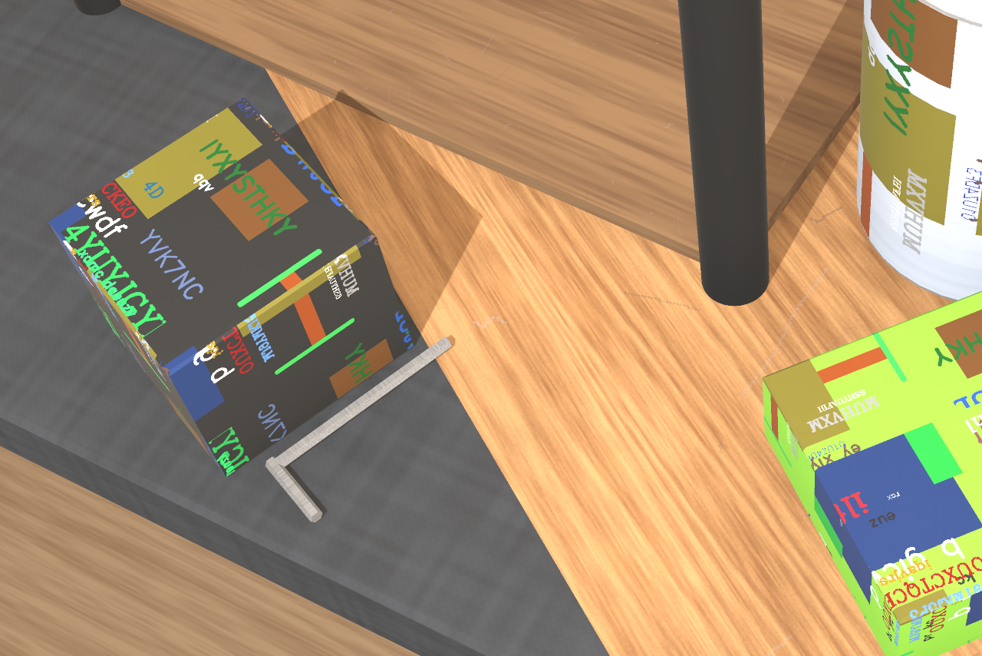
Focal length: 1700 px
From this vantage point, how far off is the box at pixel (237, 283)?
Approximately 42.4cm.
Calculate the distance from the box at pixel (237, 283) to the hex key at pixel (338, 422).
Around 5.2cm.
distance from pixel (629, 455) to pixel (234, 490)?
Roughly 10.5cm in a straight line.
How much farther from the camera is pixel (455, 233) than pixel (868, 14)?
I'd say 8.6cm.
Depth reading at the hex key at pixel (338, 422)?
I'd say 45.4cm.
